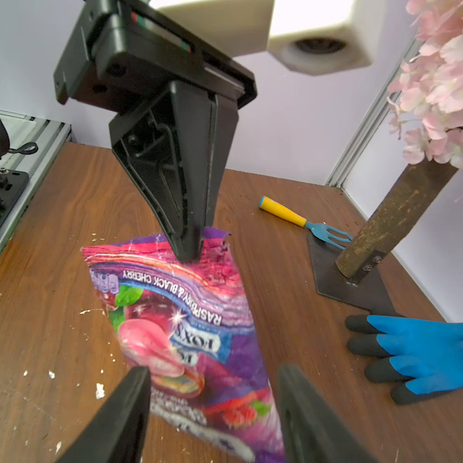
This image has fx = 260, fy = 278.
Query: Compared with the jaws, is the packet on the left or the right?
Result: left
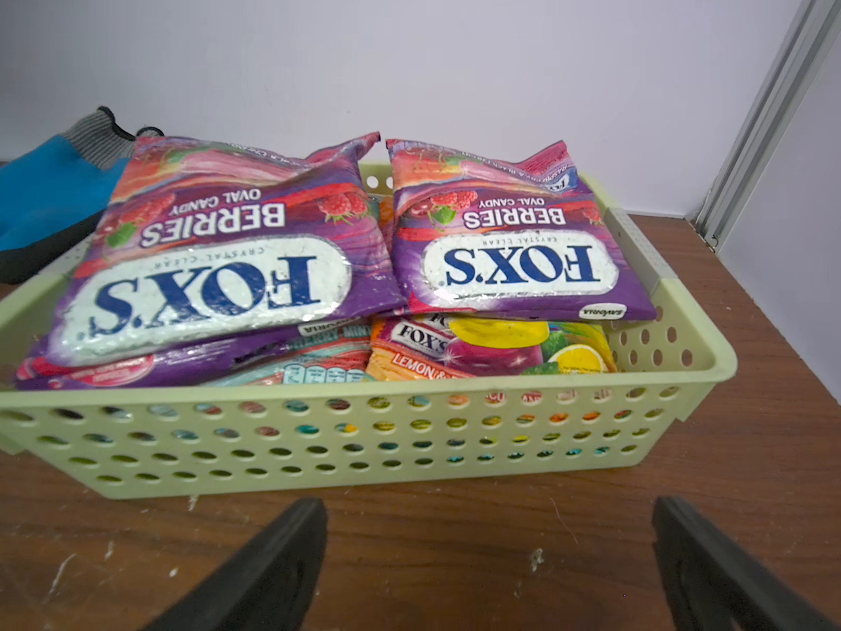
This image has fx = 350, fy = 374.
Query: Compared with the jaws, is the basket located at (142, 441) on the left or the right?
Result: left
